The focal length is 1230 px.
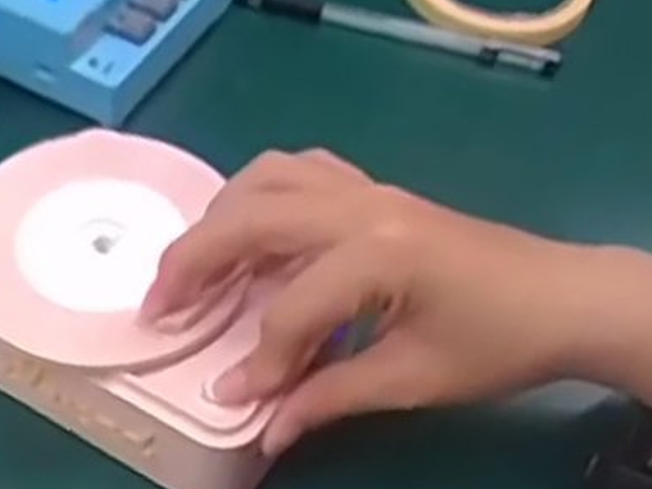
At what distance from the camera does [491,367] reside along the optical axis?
15.11 inches

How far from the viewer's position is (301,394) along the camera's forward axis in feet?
1.27

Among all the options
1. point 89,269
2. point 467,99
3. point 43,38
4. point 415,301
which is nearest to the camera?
point 415,301

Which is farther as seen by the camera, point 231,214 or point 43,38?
point 43,38

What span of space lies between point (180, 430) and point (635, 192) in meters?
0.32

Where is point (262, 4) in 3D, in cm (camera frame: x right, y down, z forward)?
(-3.0, -11.1, 57.5)

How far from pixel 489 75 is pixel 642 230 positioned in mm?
123

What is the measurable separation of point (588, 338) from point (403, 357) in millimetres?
57

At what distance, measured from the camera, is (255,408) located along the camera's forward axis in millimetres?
387

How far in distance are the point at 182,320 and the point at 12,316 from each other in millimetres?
55

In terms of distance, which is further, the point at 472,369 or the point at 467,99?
the point at 467,99

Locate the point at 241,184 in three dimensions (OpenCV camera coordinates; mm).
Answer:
(-26, -19, 386)

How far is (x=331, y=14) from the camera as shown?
572 millimetres

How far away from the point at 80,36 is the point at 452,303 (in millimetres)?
211

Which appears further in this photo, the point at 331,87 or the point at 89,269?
the point at 331,87

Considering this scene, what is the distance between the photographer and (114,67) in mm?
502

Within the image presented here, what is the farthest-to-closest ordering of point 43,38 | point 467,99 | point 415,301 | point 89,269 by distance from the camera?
point 467,99
point 43,38
point 89,269
point 415,301

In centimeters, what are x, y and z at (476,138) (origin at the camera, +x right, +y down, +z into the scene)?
(7.1, -5.0, 59.6)

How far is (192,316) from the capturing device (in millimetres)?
399

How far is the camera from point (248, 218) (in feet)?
1.24

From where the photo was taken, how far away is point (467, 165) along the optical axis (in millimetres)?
609

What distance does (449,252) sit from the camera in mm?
376

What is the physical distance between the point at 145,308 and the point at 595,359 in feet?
0.46
